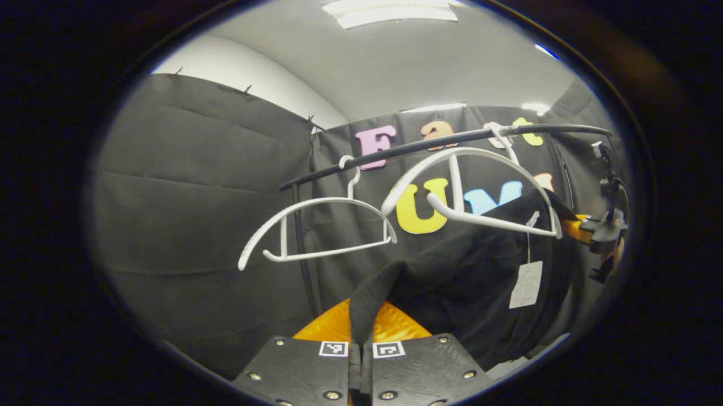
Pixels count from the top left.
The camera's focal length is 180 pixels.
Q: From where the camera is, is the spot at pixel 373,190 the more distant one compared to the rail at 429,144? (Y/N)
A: Y
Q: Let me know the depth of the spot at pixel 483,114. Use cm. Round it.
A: 86
